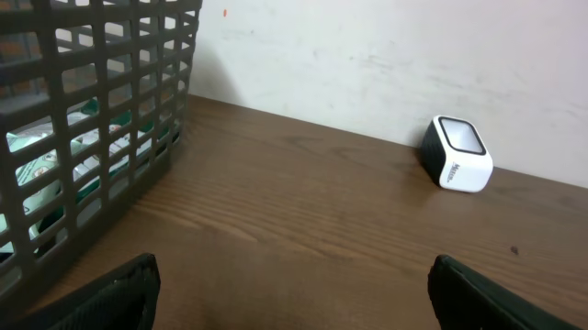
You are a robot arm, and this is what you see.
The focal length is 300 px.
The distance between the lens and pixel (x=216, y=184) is 393 millimeters.
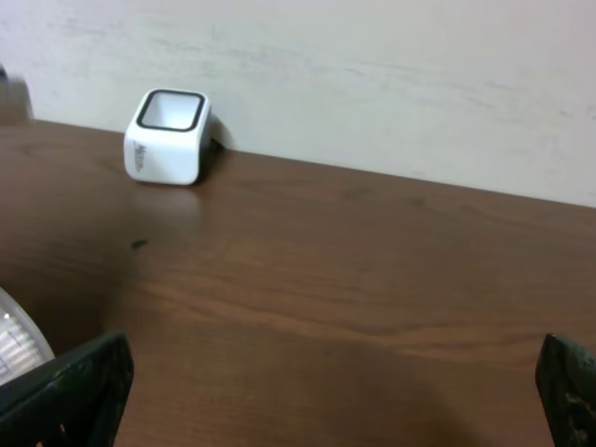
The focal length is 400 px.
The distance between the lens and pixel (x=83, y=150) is 562 millimeters.
